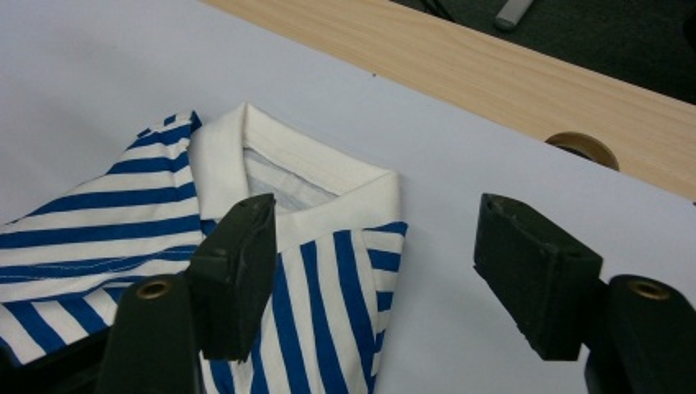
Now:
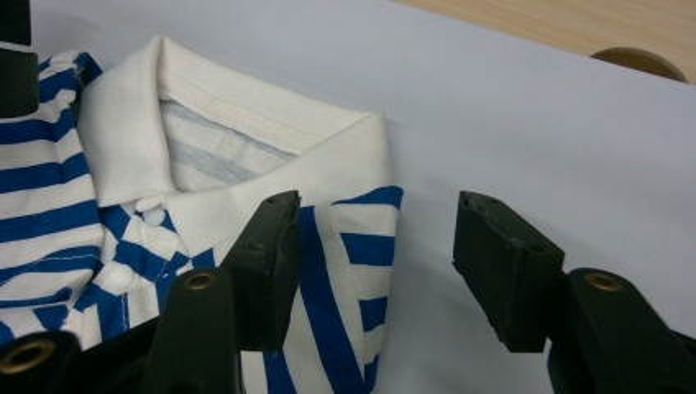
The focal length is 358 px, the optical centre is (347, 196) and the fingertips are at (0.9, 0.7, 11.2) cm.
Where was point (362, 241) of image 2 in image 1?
[380, 255]
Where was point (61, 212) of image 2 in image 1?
[175, 221]
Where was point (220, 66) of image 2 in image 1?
[286, 127]
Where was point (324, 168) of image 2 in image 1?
[356, 206]
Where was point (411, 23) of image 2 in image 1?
[422, 106]
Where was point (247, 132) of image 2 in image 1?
[303, 175]
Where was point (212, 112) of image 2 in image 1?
[279, 160]
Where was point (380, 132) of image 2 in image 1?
[395, 184]
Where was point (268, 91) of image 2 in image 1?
[319, 148]
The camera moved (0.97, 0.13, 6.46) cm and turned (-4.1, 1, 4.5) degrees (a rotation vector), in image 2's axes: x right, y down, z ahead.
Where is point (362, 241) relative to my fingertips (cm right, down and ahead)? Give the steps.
In image 1: (380, 255)
Lens distortion: small
Without the rotation = (380, 255) rotated by (4.1, -1, -4.5) degrees = (377, 226)
Shift in x = 377 − 362 = 15 px
Pixels from centre = 377 − 347 = 30 px
Depth = (focal length × move right − pixels from centre × move ahead) / shift = (358 × 0.97 − 30 × 6.46) / 15 = (347.26 − 193.8) / 15 = 153.46 / 15 = 10.2 cm
Right of the camera = (x − centre x) × depth / focal length = (362 − 347) × 10.2 / 358 = 0.4 cm
Down from the camera = (y − centre y) × depth / focal length = (241 − 196) × 10.2 / 358 = 1.3 cm
From the fingertips = (right, down, depth) − fingertips = (0.4, 1.3, 10.2) − (0.9, 0.7, 11.2) = (-0.5, 0.6, -1.0) cm
Between the fingers? yes
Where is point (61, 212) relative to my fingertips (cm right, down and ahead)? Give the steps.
In image 1: (175, 221)
Lens distortion: small
Without the rotation = (175, 221) rotated by (4.1, -1, -4.5) degrees = (169, 209)
Shift in x = 169 − 61 = 108 px
Pixels from centre = 169 − 347 = -178 px
Depth = (focal length × move right − pixels from centre × move ahead) / shift = (358 × 0.97 − (-178) × 6.46) / 108 = (347.26 − (-1149.88)) / 108 = 1497.14 / 108 = 13.9 cm
Right of the camera = (x − centre x) × depth / focal length = (61 − 347) × 13.9 / 358 = -11.1 cm
Down from the camera = (y − centre y) × depth / focal length = (212 − 196) × 13.9 / 358 = 0.6 cm
From the fingertips = (right, down, depth) − fingertips = (-11.1, 0.6, 13.9) − (0.9, 0.7, 11.2) = (-12.0, -0.1, 2.7) cm
Between the fingers? no
